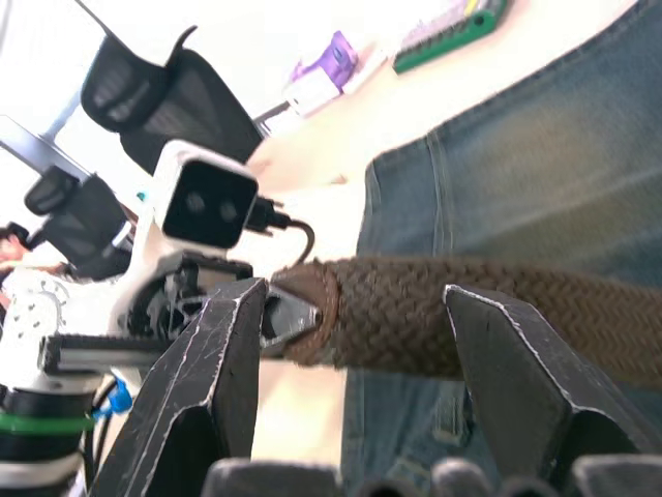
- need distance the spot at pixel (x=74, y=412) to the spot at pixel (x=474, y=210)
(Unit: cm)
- 27.9 centimeters.
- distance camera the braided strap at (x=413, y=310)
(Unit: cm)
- 10.9 centimeters.
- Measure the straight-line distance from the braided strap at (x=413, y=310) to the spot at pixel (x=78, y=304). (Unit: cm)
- 19.7 centimeters.
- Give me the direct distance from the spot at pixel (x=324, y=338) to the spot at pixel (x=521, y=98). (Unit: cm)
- 29.3 centimeters.
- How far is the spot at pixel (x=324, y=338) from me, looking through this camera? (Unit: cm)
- 10.8 centimeters.
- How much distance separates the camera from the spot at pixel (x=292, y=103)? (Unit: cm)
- 68.4 centimeters.
